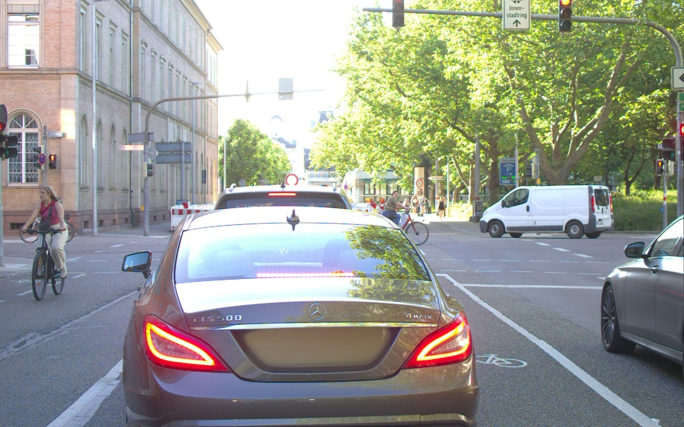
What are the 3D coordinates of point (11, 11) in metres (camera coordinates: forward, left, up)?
(44.32, 11.91, 7.13)

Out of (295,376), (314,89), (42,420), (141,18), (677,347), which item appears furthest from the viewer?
(141,18)

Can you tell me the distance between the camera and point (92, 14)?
46.4m

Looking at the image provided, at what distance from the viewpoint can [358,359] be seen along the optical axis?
226 inches

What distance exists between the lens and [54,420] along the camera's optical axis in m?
8.41

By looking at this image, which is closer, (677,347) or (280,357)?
(280,357)

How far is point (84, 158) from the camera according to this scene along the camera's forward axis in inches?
1744

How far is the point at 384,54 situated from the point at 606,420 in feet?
206

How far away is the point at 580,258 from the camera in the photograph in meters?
29.7

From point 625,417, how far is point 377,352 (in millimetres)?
3377

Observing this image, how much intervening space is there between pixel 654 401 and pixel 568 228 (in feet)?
114

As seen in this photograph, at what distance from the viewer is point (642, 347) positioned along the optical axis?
11521 mm

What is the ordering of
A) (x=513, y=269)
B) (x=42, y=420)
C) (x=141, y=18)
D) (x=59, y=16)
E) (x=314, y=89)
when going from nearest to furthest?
(x=42, y=420) < (x=513, y=269) < (x=59, y=16) < (x=314, y=89) < (x=141, y=18)

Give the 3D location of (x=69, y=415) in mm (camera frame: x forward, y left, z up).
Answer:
(8575, 1897, -1444)

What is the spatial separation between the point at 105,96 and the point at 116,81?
542 centimetres

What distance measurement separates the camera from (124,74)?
173 ft

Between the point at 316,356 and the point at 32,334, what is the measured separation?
8757mm

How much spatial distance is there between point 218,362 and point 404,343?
0.88 metres

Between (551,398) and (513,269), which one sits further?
(513,269)

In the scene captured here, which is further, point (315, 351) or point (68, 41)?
point (68, 41)

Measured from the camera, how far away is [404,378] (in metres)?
5.75

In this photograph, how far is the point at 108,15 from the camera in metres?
48.5

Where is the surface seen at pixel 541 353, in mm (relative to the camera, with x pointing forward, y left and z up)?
(11788, -1950, -1387)
